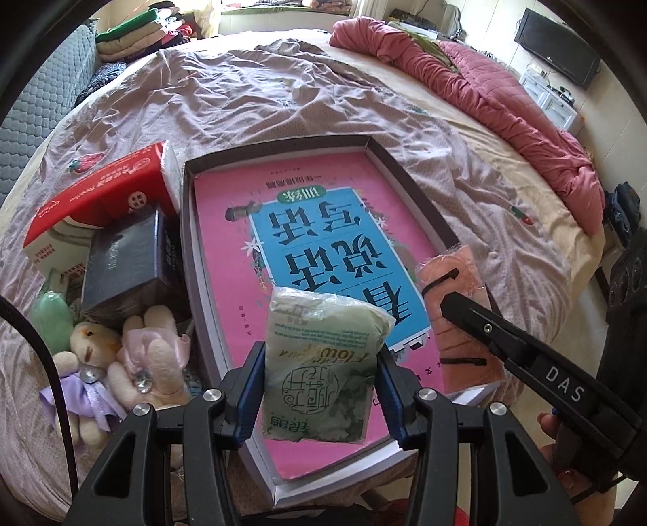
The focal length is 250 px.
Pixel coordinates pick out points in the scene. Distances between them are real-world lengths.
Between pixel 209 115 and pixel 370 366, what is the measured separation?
440 mm

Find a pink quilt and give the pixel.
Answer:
(505, 105)

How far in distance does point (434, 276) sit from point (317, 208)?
13.0 centimetres

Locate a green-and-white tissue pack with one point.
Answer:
(323, 364)

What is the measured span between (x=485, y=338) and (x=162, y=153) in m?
0.263

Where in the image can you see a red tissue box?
(101, 194)

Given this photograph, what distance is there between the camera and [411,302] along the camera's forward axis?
0.663 ft

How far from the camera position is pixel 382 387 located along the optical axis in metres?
0.091

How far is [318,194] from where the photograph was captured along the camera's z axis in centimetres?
24.3

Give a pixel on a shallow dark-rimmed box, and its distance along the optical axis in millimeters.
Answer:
(187, 251), 163 millimeters

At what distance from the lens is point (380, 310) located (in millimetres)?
102

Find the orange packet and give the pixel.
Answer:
(458, 344)

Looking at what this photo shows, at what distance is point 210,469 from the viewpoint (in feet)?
0.147

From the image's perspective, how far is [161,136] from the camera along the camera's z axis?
0.281 meters

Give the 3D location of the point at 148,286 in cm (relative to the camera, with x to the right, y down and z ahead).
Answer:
(-10.5, 0.2, 12.5)

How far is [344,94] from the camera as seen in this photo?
394 millimetres

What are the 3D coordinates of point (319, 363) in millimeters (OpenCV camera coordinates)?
(-1, 32, 97)

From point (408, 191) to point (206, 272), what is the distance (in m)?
0.217

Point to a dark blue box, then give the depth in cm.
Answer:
(125, 259), 12.8 cm

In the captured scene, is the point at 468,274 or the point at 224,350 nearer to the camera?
the point at 468,274

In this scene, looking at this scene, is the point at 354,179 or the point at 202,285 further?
the point at 354,179

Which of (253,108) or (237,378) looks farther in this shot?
(253,108)

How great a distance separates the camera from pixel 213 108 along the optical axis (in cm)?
33.5
